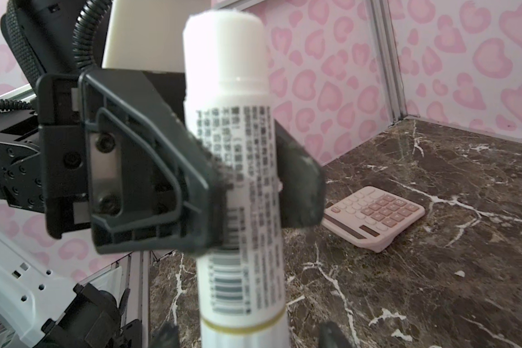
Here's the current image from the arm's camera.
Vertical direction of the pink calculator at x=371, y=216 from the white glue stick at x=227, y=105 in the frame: down
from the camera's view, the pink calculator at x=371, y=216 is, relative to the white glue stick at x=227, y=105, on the right.
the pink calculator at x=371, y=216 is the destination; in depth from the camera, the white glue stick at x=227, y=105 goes farther
